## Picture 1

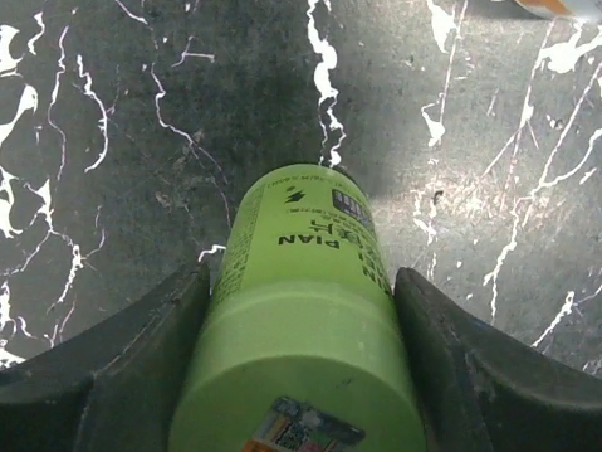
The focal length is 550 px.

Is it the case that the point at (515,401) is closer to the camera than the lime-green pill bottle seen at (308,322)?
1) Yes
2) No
1
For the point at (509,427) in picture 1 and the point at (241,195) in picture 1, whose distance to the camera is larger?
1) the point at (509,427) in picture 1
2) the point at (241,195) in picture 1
2
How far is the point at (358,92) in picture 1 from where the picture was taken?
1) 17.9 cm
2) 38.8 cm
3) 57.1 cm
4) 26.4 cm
1
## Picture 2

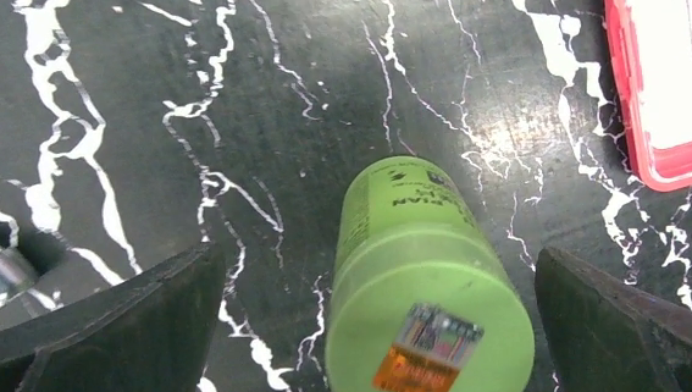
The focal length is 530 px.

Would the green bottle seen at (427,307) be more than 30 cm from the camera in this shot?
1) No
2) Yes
1
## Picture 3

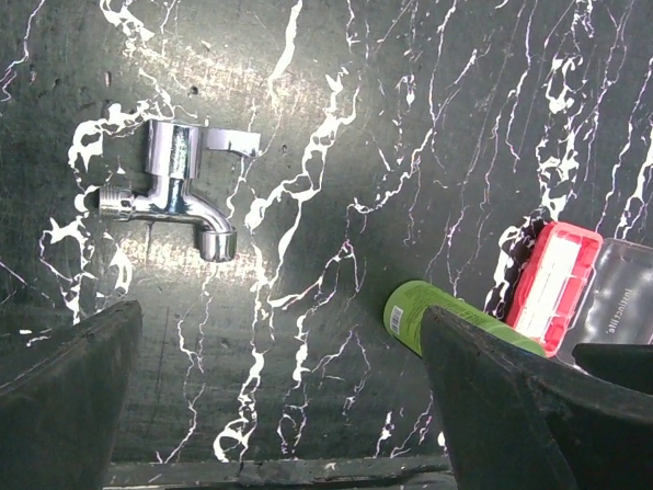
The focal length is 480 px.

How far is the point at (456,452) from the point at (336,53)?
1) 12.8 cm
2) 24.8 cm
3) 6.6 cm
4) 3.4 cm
2
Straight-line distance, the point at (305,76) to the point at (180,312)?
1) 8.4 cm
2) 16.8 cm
2
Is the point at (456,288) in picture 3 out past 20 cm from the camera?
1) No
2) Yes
2
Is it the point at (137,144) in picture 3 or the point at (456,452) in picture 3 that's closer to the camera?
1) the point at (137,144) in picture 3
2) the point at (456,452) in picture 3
2
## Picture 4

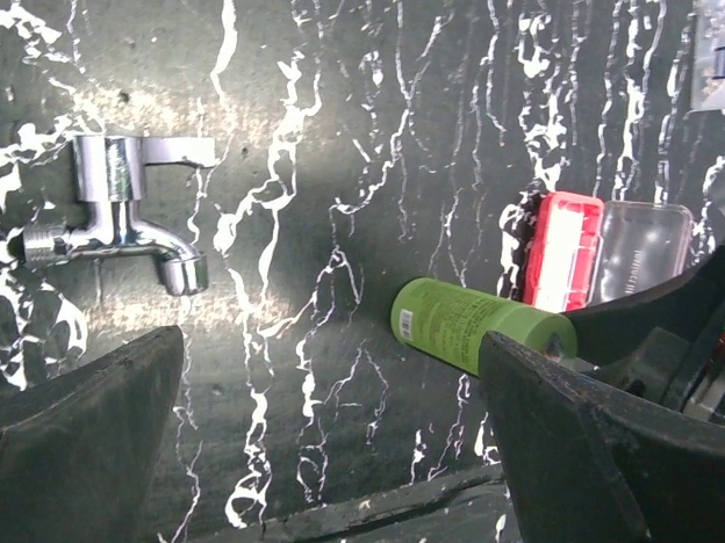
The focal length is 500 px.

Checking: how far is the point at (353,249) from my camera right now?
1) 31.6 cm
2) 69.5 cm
1
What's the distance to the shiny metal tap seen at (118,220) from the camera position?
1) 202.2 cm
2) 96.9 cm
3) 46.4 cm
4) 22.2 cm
4
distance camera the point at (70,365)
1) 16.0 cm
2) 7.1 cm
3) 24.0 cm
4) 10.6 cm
3
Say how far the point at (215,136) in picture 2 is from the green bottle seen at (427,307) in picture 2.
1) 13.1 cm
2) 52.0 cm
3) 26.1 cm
1
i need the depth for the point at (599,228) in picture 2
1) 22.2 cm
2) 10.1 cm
1
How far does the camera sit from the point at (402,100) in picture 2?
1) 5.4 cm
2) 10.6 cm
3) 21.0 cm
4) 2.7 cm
3
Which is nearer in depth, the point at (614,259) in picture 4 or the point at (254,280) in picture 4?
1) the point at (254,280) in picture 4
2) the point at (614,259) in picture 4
1
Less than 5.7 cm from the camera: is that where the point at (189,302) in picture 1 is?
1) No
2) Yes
1
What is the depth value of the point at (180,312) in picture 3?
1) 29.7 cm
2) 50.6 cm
1
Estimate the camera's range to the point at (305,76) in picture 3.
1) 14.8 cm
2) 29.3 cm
2
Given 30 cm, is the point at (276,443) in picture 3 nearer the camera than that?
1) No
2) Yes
1
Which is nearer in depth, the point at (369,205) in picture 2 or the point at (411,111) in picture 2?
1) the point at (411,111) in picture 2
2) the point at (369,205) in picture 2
2
